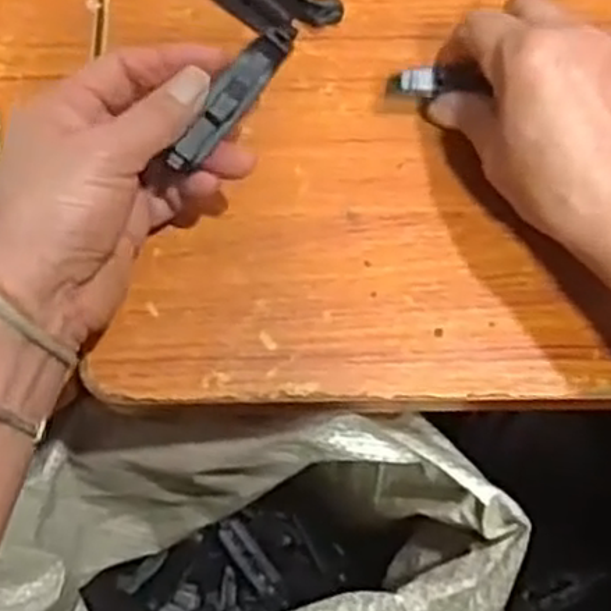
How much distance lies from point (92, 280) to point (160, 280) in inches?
2.65

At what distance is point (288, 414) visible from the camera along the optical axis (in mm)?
489

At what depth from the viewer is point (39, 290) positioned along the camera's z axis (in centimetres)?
34.0

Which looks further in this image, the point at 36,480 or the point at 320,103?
the point at 36,480

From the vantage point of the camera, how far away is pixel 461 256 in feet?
1.42

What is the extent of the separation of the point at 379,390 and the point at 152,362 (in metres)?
0.10

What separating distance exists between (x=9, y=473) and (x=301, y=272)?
15.3 cm

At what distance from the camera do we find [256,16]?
1.487 feet

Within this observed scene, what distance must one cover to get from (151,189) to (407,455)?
190 mm

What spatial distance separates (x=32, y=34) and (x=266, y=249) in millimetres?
166

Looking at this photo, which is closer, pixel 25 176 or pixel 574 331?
pixel 25 176

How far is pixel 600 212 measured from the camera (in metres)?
0.35

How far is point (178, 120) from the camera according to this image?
1.225 ft

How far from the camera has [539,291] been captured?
1.419 ft

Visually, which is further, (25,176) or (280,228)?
(280,228)

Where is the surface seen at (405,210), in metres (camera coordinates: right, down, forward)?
(0.047, -0.045, 0.439)

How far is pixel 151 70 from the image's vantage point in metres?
0.40

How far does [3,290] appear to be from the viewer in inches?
13.17

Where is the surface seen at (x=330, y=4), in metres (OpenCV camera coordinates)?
(0.013, -0.150, 0.457)

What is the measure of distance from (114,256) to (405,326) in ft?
0.44

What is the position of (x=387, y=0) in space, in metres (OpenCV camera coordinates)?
(0.042, -0.157, 0.472)

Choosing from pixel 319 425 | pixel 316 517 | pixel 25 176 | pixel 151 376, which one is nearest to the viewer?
pixel 25 176

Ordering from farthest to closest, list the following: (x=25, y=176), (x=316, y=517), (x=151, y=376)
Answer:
1. (x=316, y=517)
2. (x=151, y=376)
3. (x=25, y=176)
